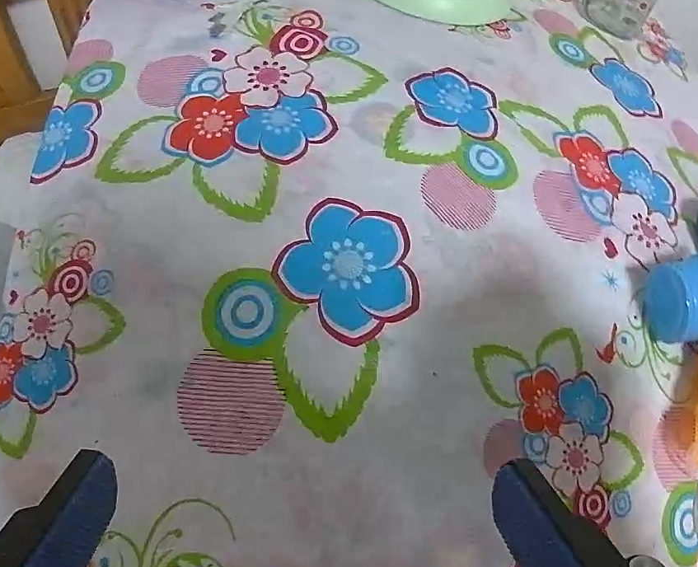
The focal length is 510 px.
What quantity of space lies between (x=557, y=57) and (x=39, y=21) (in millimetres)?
606

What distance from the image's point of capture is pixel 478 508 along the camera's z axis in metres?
0.246

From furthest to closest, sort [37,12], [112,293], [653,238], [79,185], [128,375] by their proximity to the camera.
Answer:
[37,12]
[653,238]
[79,185]
[112,293]
[128,375]

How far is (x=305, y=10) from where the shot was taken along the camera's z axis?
0.424 metres

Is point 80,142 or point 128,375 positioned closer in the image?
point 128,375

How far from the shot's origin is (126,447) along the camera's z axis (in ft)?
0.779

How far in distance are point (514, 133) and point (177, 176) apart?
0.841ft

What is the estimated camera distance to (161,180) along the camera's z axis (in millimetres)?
317

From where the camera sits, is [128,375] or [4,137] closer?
[128,375]

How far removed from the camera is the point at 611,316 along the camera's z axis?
0.311 m

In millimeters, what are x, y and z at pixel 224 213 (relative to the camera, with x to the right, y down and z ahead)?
(-77, -44, 310)

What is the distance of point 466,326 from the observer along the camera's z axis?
0.966ft

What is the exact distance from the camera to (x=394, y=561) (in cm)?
22.9

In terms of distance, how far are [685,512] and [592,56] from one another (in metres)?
0.438

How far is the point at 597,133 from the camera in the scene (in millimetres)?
395

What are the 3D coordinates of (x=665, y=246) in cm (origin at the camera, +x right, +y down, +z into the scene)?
(25.4, -3.3, 34.8)

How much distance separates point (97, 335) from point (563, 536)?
0.855 ft

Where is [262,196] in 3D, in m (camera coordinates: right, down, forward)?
(-0.055, -0.056, 0.319)

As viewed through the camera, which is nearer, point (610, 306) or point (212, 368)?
point (212, 368)

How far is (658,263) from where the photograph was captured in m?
0.339

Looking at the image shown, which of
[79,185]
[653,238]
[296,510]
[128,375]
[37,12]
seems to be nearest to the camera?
[296,510]

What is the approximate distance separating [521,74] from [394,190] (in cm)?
20.0

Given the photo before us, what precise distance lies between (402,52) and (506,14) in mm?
156
